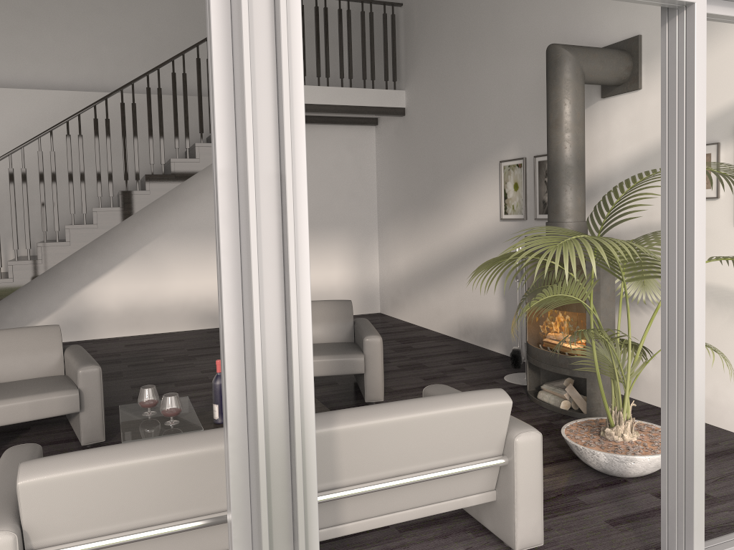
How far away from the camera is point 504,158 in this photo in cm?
619

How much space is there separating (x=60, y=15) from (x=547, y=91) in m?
6.84

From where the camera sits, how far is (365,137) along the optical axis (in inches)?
355

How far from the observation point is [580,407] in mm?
4436

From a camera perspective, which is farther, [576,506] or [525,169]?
[525,169]

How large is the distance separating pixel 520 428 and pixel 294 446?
50.7 inches

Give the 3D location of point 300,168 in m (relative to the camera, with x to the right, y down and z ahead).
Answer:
(-0.18, -0.22, 1.72)

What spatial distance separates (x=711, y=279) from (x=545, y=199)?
1.75 metres

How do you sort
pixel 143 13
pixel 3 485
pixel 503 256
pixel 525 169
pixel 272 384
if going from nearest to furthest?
pixel 272 384, pixel 3 485, pixel 503 256, pixel 525 169, pixel 143 13

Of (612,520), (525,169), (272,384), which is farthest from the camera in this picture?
(525,169)

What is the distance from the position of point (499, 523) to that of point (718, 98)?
299 centimetres

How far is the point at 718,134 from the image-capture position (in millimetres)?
4026

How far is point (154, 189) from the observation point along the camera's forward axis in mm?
7024

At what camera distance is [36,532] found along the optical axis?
6.55 feet

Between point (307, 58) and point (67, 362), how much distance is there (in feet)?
21.5

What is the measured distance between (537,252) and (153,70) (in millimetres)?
5714

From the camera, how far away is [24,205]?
655 cm

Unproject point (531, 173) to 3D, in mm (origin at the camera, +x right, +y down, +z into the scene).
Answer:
(1503, -702, 5803)

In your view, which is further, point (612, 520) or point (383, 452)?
point (612, 520)

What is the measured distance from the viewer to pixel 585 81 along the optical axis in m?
4.57

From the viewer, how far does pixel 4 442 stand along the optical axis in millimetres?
4210

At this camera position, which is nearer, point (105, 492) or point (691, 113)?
point (105, 492)

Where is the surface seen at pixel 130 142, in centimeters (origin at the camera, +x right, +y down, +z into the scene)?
(-292, -133, 783)
